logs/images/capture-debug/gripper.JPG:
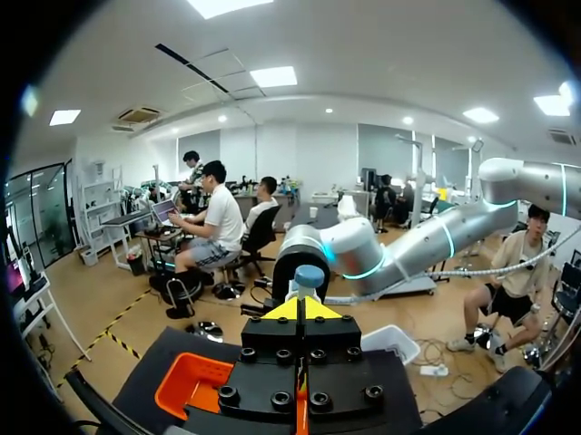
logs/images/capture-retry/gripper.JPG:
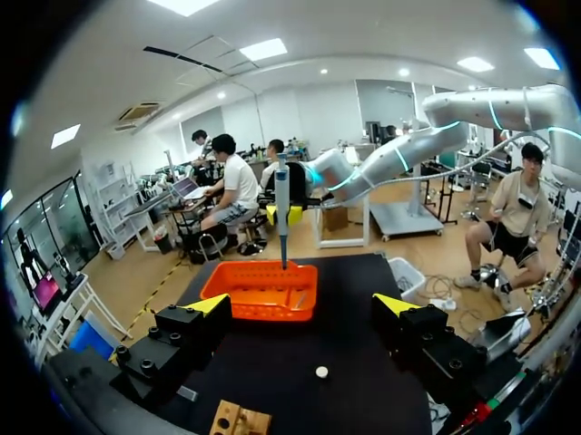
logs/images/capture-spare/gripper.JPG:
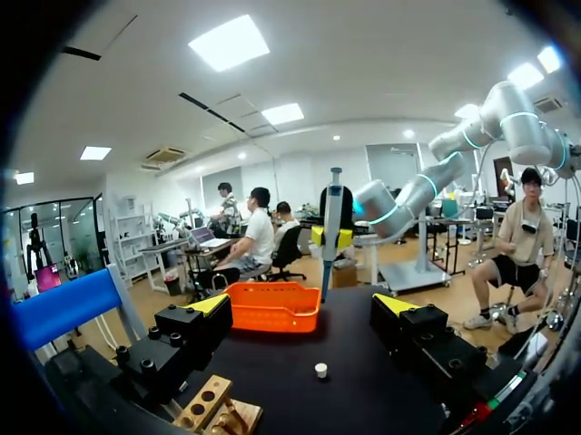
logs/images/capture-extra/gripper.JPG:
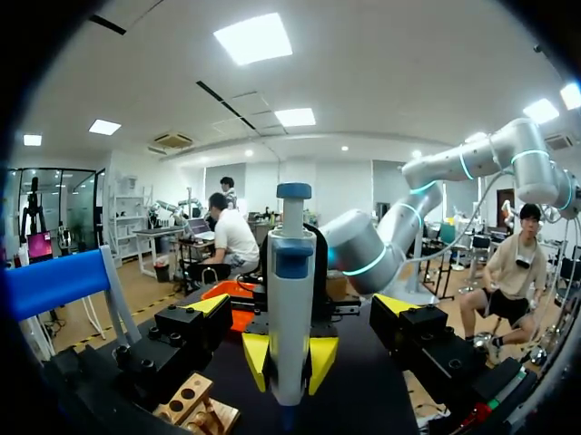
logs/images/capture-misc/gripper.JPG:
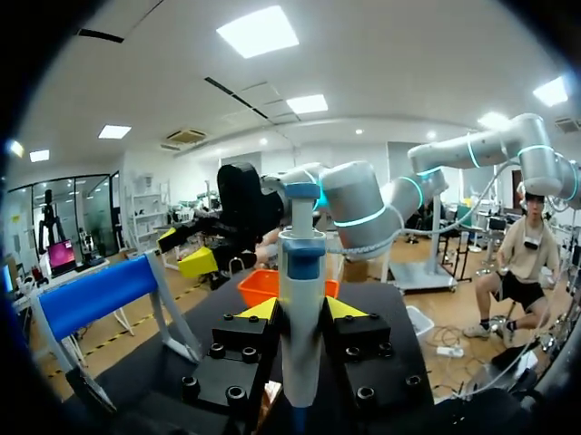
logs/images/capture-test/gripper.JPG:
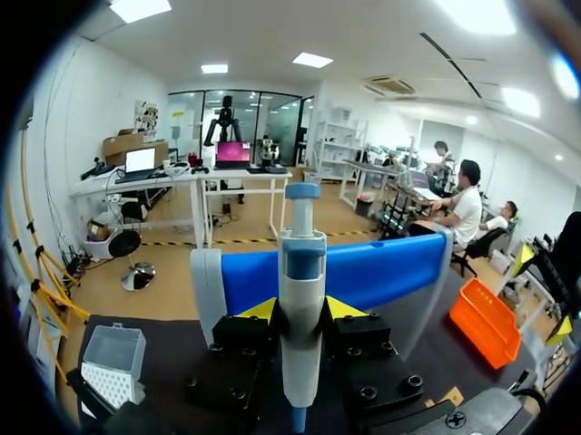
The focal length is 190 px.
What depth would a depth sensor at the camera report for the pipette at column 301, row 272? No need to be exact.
0.1 m.

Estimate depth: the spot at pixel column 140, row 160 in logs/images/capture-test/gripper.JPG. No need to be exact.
1.3 m.

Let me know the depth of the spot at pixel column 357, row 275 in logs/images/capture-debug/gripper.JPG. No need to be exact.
0.4 m.

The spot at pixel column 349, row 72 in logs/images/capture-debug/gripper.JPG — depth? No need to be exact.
2.0 m.

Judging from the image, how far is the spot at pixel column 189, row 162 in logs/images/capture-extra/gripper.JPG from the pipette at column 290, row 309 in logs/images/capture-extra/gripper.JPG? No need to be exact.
6.1 m.

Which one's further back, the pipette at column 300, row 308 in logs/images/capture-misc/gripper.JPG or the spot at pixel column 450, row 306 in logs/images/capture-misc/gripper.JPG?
The spot at pixel column 450, row 306 in logs/images/capture-misc/gripper.JPG.

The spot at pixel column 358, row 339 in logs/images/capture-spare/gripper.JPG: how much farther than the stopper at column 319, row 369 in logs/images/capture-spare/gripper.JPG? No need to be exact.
0.1 m.

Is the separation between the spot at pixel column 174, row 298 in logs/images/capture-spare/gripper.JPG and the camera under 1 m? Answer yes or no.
No.

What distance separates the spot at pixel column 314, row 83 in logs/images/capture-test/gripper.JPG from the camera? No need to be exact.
4.0 m.

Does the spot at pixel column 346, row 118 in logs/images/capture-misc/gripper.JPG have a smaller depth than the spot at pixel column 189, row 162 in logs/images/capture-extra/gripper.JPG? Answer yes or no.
Yes.

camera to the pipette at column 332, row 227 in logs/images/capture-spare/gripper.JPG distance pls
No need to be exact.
0.3 m.

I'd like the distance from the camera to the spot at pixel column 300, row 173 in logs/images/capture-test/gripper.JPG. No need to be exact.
4.8 m.

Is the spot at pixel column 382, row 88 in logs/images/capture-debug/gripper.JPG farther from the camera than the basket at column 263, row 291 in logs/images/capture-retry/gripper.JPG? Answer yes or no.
Yes.

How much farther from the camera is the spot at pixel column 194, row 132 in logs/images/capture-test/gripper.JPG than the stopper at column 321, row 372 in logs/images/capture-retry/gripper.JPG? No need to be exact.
4.0 m.

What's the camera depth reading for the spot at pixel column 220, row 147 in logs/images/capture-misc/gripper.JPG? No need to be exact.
4.4 m.

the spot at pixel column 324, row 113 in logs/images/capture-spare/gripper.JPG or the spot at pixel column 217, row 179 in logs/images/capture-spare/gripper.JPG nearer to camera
The spot at pixel column 324, row 113 in logs/images/capture-spare/gripper.JPG.

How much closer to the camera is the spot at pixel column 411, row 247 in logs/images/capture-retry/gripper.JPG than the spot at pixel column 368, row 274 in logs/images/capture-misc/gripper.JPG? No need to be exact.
0.7 m.

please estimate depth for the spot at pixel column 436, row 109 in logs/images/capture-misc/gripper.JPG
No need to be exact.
2.3 m.

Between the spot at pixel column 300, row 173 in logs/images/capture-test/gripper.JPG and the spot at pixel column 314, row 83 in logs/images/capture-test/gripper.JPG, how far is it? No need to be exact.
2.5 m.

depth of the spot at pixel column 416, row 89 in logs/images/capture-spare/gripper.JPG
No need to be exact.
1.9 m.

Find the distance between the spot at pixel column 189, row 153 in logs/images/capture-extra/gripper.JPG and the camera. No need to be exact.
3.9 m.

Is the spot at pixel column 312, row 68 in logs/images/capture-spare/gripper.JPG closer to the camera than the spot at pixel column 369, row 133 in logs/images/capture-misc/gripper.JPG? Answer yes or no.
Yes.

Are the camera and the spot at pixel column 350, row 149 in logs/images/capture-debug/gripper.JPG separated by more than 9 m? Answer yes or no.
No.

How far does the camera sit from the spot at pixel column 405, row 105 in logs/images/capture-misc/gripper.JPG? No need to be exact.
2.5 m.

